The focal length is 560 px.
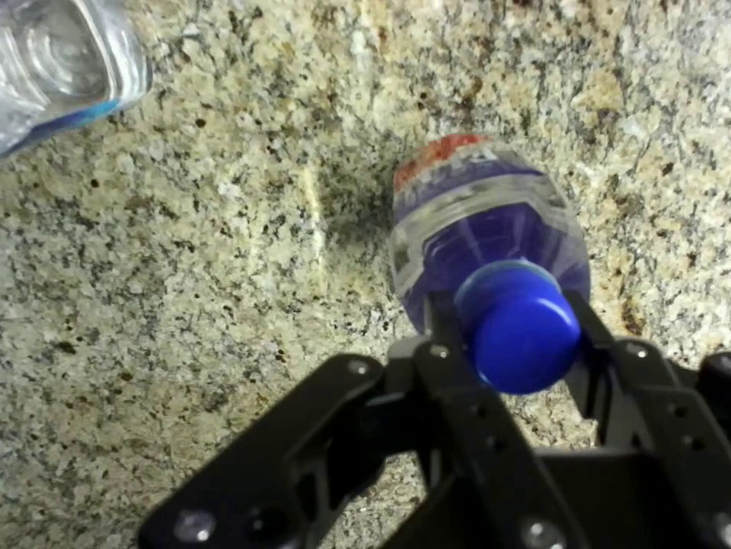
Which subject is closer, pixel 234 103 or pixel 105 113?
pixel 105 113

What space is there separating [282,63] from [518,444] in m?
0.270

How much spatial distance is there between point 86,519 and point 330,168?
0.344 metres

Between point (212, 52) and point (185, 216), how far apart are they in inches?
3.79

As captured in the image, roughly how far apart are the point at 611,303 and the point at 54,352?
0.373 m

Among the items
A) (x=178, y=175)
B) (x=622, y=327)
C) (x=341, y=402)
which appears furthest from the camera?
(x=622, y=327)

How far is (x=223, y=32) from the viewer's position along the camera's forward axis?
11.89 inches

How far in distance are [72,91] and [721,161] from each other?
0.363 metres

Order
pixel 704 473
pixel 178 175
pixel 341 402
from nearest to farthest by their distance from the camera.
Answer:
pixel 704 473 → pixel 341 402 → pixel 178 175

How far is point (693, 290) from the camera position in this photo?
35.5 cm

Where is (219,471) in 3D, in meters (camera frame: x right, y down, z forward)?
(-0.023, 0.032, 0.092)

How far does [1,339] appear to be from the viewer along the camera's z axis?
0.388 meters

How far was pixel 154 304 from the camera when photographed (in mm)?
373

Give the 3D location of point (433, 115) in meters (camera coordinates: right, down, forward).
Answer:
(0.039, -0.090, 0.315)

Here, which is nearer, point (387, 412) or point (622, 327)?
point (387, 412)

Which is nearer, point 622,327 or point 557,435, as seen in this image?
point 622,327

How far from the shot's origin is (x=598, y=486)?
0.086 m

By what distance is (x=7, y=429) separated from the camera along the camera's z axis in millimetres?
420

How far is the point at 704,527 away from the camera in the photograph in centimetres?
6.8

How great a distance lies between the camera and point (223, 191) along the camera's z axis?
1.112 feet

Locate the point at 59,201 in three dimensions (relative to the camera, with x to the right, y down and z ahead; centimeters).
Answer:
(-18.0, -4.3, 34.6)

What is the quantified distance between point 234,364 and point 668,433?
335 mm

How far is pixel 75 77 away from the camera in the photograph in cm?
30.0
